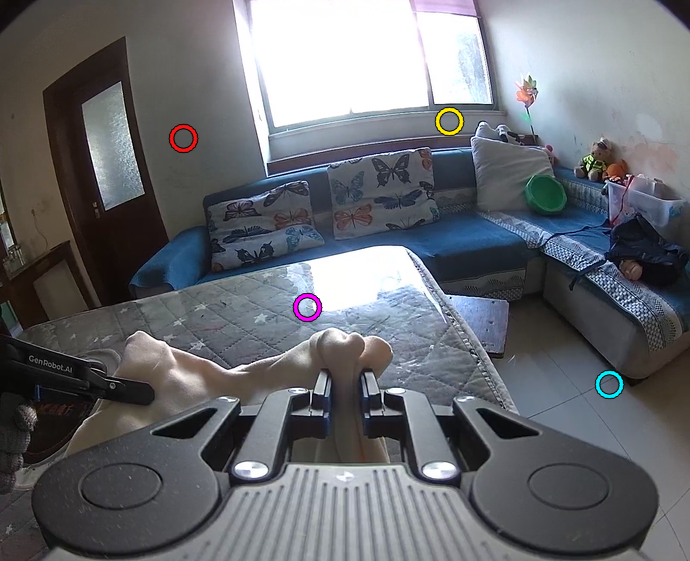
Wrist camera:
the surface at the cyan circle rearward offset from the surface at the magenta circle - 0.4m.
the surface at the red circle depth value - 1.7m.
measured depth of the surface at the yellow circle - 2.4m.
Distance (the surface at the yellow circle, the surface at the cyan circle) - 2.4m.
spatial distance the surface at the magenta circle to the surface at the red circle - 1.9m.
